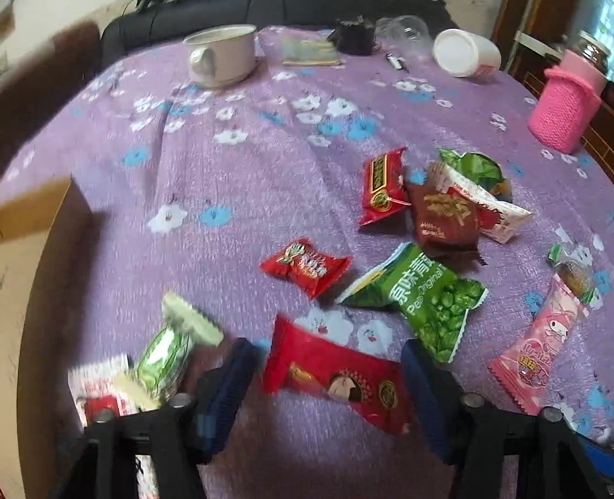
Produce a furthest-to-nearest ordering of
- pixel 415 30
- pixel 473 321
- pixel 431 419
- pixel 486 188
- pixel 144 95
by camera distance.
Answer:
pixel 415 30 → pixel 144 95 → pixel 486 188 → pixel 473 321 → pixel 431 419

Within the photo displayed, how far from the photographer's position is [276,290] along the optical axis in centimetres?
14.1

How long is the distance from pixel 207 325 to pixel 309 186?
0.357 feet

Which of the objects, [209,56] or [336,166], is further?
[209,56]

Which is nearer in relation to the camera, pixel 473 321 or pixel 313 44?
pixel 473 321

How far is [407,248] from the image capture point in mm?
128

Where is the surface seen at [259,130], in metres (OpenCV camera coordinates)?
(-0.040, -0.097, 0.219)

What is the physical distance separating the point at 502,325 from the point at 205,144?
24.3 centimetres

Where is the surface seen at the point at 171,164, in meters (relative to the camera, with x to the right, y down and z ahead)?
(-0.104, -0.066, 0.196)

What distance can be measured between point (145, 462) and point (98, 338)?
0.235ft

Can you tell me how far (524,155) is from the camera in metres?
0.235

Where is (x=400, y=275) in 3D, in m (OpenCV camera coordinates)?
(0.039, 0.011, 0.116)

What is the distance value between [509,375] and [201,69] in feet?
1.175

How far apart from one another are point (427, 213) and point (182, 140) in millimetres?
198

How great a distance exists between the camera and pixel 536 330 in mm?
111

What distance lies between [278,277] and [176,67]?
0.409m

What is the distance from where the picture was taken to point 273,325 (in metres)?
0.131

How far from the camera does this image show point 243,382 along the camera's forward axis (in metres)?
0.094

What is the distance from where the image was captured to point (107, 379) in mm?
102

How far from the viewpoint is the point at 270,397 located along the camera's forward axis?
11.1 centimetres

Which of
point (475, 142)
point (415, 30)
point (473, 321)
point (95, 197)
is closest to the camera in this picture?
point (473, 321)

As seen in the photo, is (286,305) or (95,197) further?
(95,197)

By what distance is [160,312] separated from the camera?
0.433 ft
